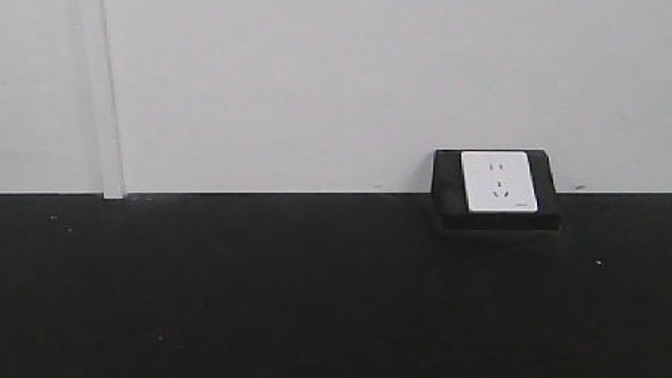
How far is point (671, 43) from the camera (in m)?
0.919
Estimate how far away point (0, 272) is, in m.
0.857
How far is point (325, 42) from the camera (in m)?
0.917
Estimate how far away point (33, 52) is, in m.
0.926
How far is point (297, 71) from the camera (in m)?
0.938
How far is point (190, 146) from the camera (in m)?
0.980
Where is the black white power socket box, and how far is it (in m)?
(472, 190), 0.925 m
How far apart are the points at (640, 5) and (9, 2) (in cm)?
77.9
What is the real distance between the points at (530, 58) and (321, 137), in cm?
28.6
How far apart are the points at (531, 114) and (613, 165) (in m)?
0.145
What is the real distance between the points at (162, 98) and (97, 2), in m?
0.147
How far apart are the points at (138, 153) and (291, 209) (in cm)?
21.9
